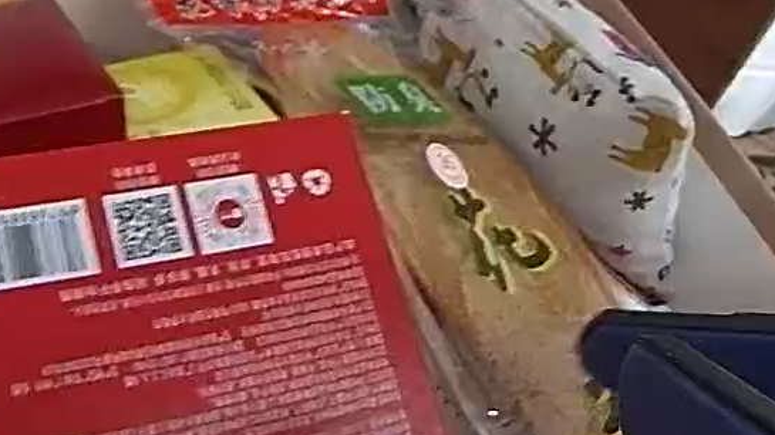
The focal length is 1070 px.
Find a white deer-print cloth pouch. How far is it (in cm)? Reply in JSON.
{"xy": [583, 117], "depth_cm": 33.2}
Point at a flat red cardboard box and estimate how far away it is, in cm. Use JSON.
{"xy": [185, 373], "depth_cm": 19.7}
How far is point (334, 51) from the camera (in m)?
0.341
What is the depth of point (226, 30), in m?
0.346
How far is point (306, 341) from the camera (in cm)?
20.8
